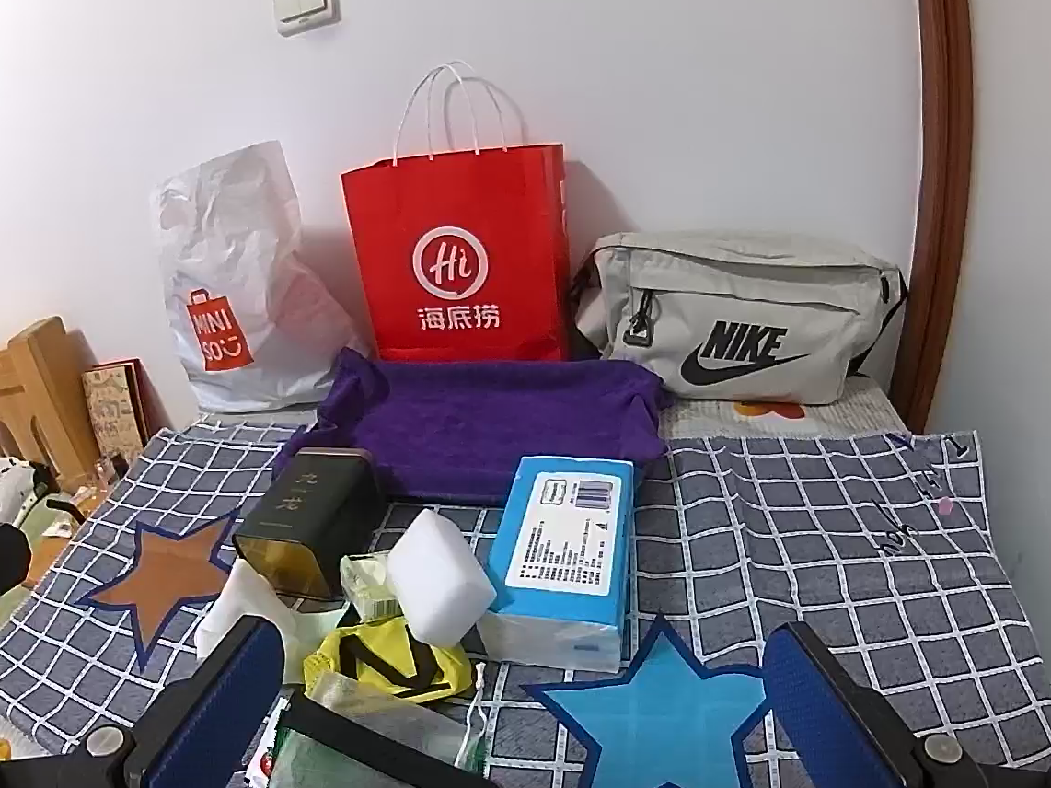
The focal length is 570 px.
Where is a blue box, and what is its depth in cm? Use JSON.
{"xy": [560, 554], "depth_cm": 36.0}
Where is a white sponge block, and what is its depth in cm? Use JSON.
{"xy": [437, 579], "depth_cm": 32.4}
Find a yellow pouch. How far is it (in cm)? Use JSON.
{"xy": [381, 654], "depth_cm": 35.1}
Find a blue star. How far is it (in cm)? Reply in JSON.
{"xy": [662, 728], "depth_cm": 30.4}
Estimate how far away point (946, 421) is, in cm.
61.9
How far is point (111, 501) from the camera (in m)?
0.525
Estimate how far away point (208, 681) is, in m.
0.079
